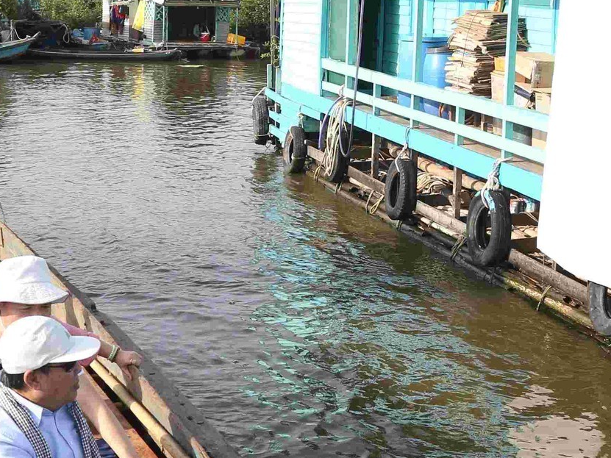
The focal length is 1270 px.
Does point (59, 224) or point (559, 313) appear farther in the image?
point (59, 224)

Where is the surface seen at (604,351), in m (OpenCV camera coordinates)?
(2.66, 1.09, 11.23)

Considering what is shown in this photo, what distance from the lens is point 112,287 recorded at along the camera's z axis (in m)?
14.1

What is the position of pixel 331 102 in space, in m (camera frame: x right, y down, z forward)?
(0.41, -1.95, 19.68)

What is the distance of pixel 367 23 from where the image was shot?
2012 centimetres

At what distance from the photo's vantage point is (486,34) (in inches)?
562

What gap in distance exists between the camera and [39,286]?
5.20 metres

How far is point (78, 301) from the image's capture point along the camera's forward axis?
8.06m

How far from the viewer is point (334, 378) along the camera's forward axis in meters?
10.7

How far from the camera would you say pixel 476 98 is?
45.9ft

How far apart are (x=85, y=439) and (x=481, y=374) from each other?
6573 mm

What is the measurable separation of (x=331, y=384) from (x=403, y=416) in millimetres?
945

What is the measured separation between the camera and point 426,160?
17823 millimetres

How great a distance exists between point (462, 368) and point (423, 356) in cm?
50

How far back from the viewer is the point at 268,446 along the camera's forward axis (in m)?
9.15

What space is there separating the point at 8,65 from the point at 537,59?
34.7m

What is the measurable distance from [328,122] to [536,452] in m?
10.9

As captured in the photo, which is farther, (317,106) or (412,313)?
(317,106)

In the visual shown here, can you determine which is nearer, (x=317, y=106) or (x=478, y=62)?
(x=478, y=62)

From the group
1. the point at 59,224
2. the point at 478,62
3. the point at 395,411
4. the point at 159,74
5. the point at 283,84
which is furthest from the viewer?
the point at 159,74

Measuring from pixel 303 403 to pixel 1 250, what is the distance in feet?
9.65

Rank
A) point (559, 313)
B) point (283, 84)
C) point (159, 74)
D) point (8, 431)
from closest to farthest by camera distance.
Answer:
point (8, 431)
point (559, 313)
point (283, 84)
point (159, 74)

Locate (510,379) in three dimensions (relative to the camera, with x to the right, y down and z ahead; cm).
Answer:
(172, 127, 1058)
